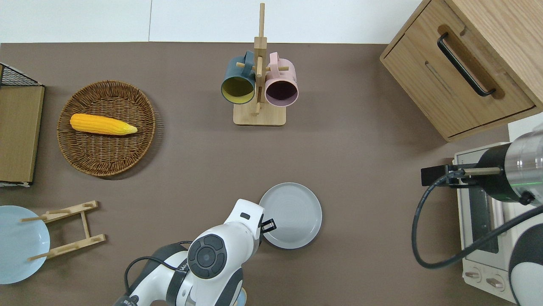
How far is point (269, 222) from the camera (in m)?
0.742
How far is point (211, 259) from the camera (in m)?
0.484
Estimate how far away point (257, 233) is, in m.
0.626
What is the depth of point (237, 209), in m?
0.638
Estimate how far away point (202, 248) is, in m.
0.491
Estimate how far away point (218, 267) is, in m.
0.480
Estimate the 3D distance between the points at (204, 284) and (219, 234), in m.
0.082
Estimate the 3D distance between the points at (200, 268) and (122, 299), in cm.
13.6
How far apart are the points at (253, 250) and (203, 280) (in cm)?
14.9
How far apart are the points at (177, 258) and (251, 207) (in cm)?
17.6
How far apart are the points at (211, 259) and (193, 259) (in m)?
0.032
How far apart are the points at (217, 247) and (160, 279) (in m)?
0.137
